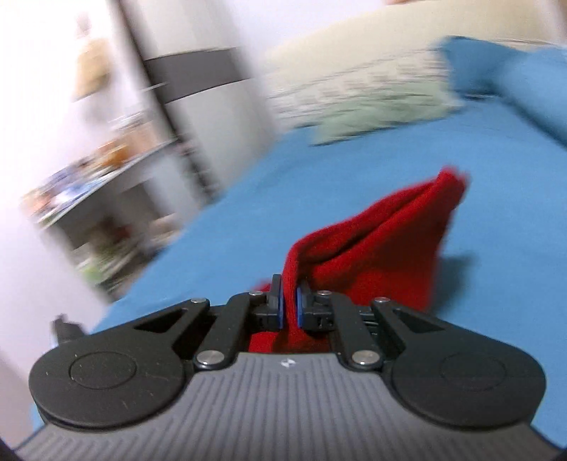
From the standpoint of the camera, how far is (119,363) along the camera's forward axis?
4.5 cm

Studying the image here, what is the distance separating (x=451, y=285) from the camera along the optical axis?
0.912 ft

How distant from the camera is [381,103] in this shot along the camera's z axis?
0.950 m

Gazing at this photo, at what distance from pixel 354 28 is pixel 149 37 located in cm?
107.6

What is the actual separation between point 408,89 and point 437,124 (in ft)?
0.838

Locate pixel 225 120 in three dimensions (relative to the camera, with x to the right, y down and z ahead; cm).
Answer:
(-34.6, -53.1, 133.9)

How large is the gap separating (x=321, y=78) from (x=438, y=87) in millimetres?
694

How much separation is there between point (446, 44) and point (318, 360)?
1434mm

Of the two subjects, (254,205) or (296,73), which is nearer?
(254,205)

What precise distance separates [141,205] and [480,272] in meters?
1.270

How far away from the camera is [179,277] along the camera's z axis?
0.555 m

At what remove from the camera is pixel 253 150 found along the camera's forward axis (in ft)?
5.012

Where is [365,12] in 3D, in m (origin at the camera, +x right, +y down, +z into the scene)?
(0.430, -1.143, 1.075)

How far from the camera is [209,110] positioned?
1.230m

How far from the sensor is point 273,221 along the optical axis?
0.635 metres

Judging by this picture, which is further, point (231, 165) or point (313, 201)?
point (231, 165)

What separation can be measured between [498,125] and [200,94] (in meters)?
1.305

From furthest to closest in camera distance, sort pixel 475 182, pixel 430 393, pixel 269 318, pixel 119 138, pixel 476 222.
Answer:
pixel 119 138 → pixel 475 182 → pixel 476 222 → pixel 269 318 → pixel 430 393

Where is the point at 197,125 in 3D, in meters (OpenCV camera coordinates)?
(-0.441, -0.444, 1.153)

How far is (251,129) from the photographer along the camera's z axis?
5.053 ft

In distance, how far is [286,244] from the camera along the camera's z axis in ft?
1.719

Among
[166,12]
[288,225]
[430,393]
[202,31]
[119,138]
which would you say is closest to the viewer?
[430,393]

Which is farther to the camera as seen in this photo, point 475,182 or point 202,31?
point 202,31
